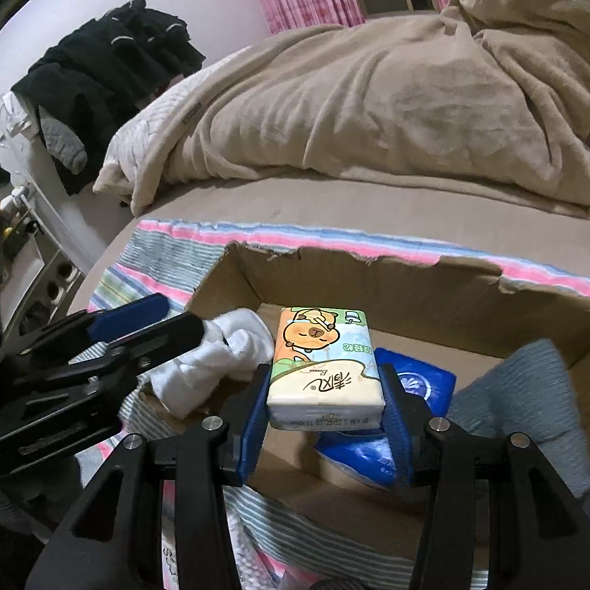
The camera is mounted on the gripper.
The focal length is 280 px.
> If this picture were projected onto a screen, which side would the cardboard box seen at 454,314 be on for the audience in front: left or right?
right
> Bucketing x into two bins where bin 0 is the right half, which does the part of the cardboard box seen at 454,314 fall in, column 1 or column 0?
column 0
